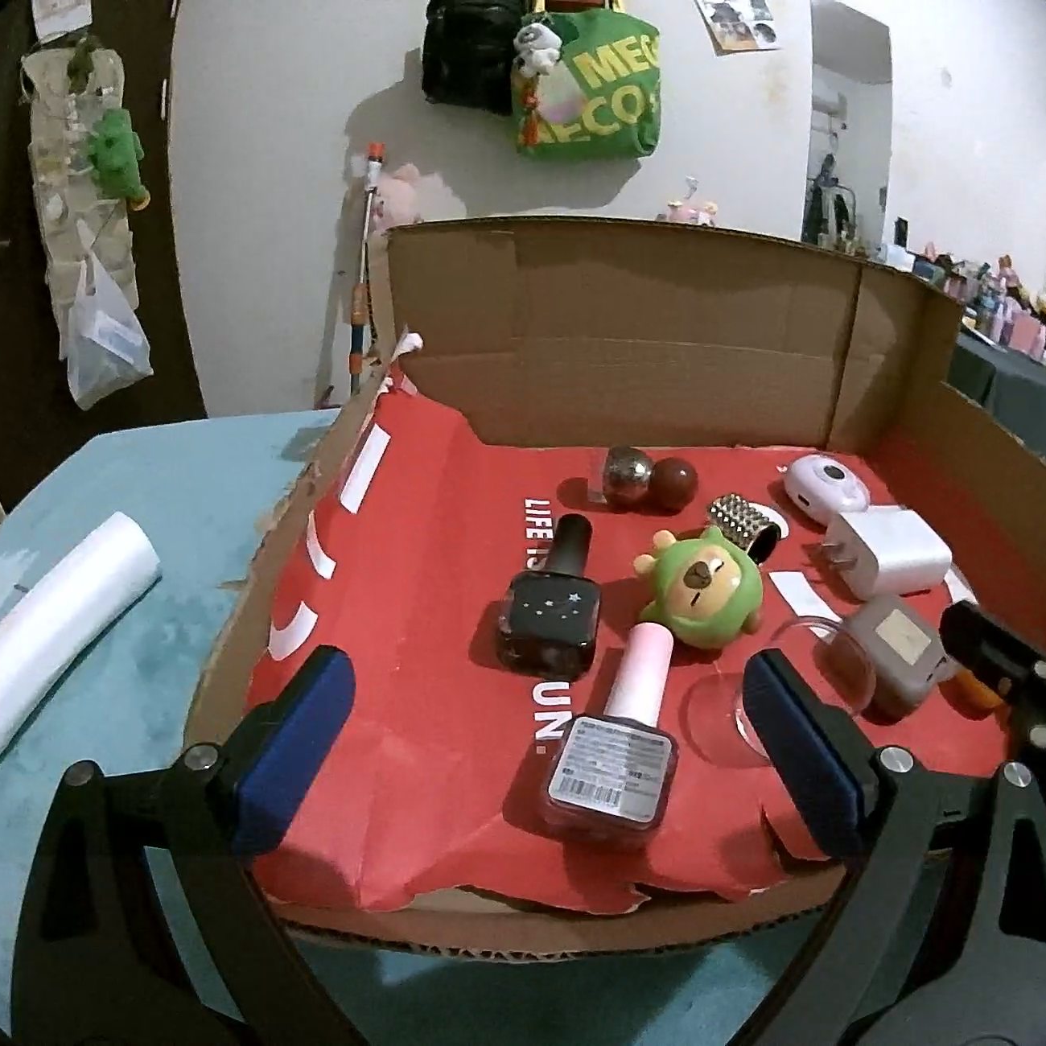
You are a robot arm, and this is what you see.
If a flashlight at the green toy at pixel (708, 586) were aimed straight at the dark nail polish bottle at pixel (547, 626), which way across the photo would its beam point, left or right? left
If I want a cropped picture showing the dark nail polish bottle at pixel (547, 626) without the green toy, should I cut from the left or right side? right
